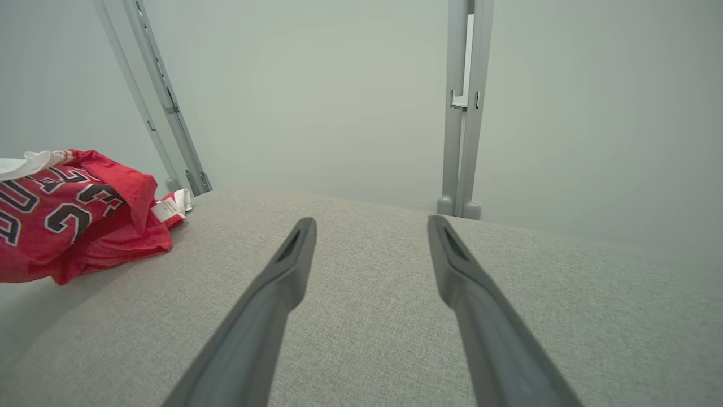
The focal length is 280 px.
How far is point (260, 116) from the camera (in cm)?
89.9
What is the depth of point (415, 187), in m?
0.767
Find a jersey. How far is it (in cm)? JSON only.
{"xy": [73, 215], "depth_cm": 32.5}
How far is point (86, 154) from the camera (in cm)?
36.3
